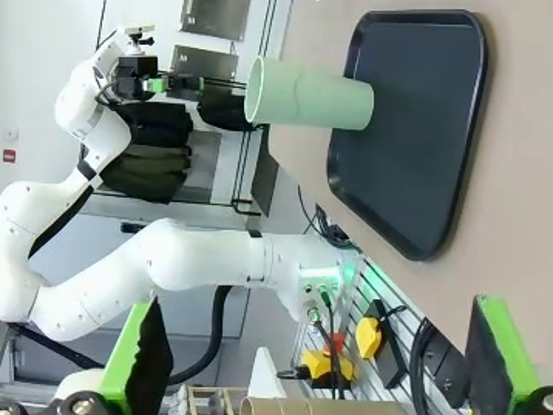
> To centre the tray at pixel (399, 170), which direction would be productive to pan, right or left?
Right.
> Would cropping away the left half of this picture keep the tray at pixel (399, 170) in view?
Yes.
